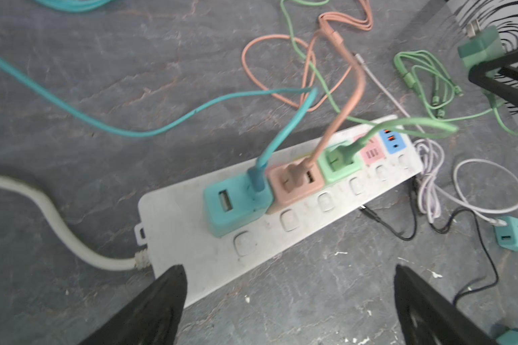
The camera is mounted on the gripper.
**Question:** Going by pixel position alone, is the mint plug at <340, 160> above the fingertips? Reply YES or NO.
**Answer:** YES.

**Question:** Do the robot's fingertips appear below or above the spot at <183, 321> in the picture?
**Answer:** In the picture, the robot's fingertips are above the spot at <183, 321>.

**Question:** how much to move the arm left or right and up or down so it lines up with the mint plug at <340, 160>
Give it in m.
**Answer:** 0.037 metres right and 0.004 metres up to line up with the mint plug at <340, 160>.

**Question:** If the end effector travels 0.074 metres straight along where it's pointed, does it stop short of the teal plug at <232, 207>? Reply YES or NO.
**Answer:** NO

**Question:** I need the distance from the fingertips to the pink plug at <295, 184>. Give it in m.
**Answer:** 0.053 metres, roughly.

